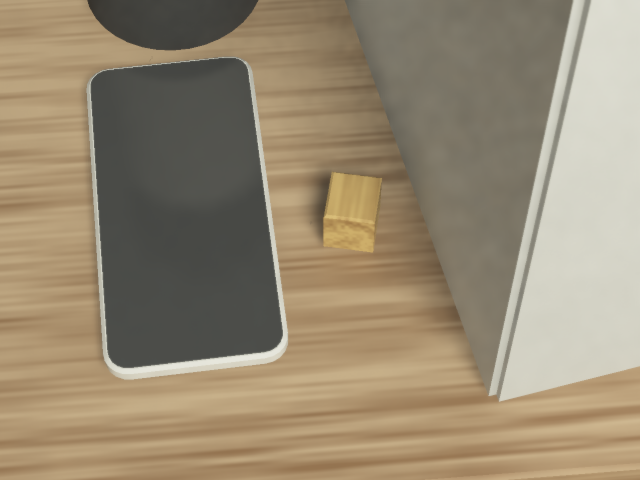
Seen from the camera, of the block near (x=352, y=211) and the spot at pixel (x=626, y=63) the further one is the block near (x=352, y=211).
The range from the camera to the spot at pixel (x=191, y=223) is 25.9 inches.
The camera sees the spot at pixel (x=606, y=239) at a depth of 20.7 inches.
